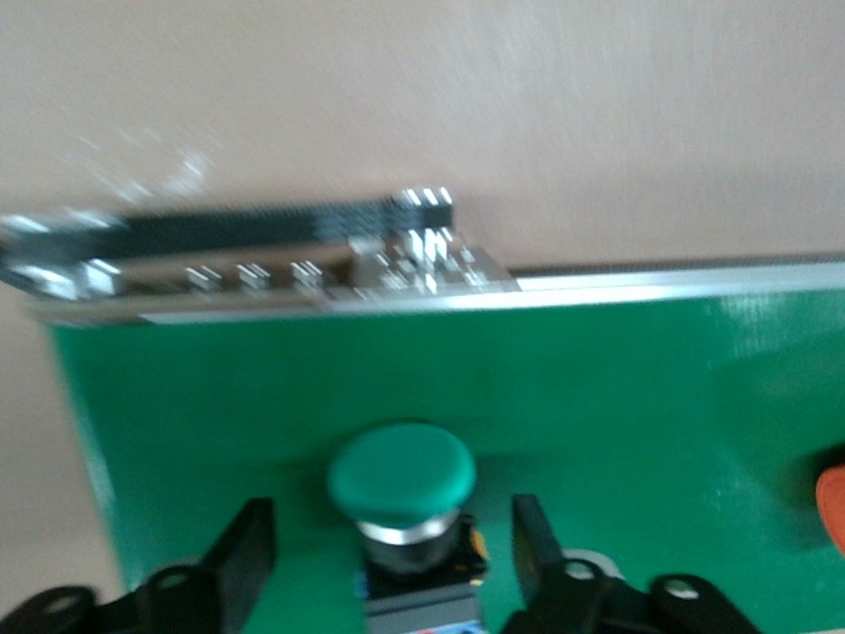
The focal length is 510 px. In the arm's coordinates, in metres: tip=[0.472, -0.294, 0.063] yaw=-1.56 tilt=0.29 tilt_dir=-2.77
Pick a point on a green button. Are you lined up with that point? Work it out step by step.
Green button: pixel (403, 474)
Going straight down, the gripper lands at: (394, 516)
Gap right in the image: about 0.003 m
Gap up in the image: about 0.020 m
Image right, in the arm's axes = (cos(yaw), sin(yaw)) = (cos(-1.56), sin(-1.56)) = (0.011, -1.000)
Image up, in the arm's axes = (-sin(yaw), cos(yaw)) = (1.000, 0.011)
Move = gap right * image right + gap up * image up = 0.003 * (0.011, -1.000) + 0.020 * (1.000, 0.011) = (0.020, -0.003) m
New position = tip + move = (0.472, -0.294) + (0.020, -0.003) = (0.492, -0.297) m
Distance to move = sqrt(0.020^2 + (-0.003)^2) = 0.02022 m
Lined up (within 0.02 m)? 0.02022 >= 0.02, so no
